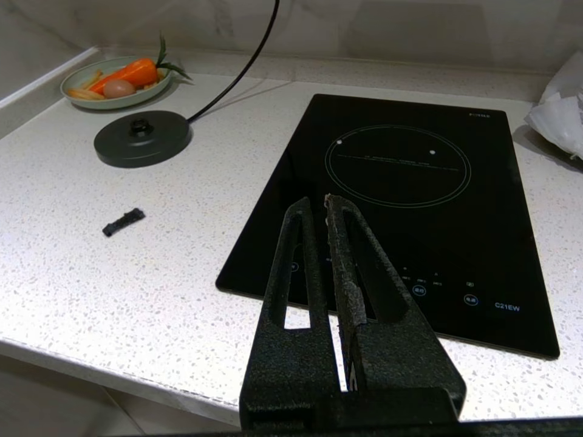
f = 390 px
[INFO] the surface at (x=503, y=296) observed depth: 36.4 centimeters
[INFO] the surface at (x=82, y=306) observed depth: 38.3 centimeters
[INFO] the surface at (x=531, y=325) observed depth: 34.1 centimeters
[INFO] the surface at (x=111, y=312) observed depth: 37.7 centimeters
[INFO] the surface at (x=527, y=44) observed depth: 60.5 centimeters
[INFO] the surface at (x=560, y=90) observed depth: 57.0 centimeters
